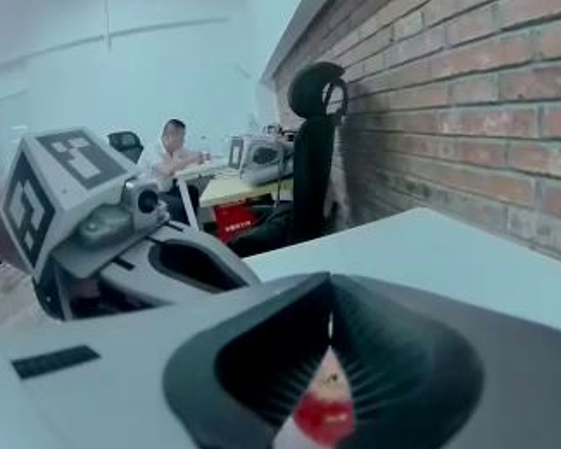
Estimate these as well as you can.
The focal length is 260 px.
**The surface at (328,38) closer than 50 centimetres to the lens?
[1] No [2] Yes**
1

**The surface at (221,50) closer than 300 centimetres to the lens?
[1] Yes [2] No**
1

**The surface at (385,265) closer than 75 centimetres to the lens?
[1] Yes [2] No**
1

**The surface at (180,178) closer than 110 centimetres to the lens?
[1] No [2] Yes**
1

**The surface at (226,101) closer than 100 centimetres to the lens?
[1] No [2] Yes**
1

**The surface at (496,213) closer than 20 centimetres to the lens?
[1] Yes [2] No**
2

